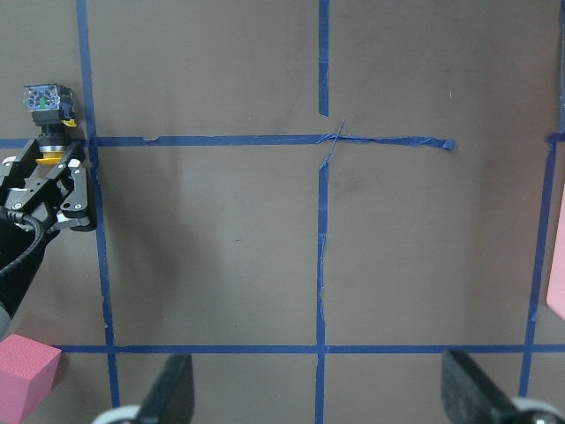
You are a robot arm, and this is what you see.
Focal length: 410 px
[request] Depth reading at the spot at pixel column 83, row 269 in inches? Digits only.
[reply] 18.0
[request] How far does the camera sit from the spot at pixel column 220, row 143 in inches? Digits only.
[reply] 16.8
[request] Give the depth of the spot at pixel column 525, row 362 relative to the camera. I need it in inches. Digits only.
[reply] 18.3
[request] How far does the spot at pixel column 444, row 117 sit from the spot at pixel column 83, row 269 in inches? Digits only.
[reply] 16.6
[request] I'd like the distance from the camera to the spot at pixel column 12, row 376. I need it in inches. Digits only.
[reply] 16.3
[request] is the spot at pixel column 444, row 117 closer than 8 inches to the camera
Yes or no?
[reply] No.
